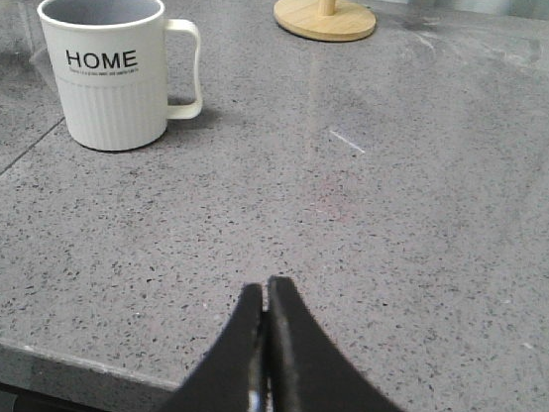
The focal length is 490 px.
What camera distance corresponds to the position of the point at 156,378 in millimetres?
227

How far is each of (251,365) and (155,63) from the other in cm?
29.3

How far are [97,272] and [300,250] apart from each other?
11.7 cm

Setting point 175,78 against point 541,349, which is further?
point 175,78

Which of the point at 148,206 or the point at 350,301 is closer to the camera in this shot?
the point at 350,301

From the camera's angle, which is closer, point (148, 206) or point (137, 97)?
point (148, 206)

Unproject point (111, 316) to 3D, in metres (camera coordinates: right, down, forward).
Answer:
(-0.083, 0.056, 0.250)

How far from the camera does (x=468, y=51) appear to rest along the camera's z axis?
1.876 feet

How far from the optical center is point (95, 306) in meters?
0.253

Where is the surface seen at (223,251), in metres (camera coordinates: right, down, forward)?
(-0.030, 0.027, 0.291)

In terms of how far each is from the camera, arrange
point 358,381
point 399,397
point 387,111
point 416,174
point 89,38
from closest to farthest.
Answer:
point 358,381 → point 399,397 → point 89,38 → point 416,174 → point 387,111

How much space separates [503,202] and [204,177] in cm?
21.2

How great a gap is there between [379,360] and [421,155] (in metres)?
0.196

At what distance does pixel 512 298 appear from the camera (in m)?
0.284

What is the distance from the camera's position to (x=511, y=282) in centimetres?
29.3

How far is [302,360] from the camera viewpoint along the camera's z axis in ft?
0.263

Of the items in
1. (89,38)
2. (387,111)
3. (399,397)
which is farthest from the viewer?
(387,111)

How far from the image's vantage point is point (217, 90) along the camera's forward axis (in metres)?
0.447

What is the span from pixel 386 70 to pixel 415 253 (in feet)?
0.886

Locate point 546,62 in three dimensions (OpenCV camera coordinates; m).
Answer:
(0.308, -0.163, 0.561)

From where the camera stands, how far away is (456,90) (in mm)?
486

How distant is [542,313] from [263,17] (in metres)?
0.472

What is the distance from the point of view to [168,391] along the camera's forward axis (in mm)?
225
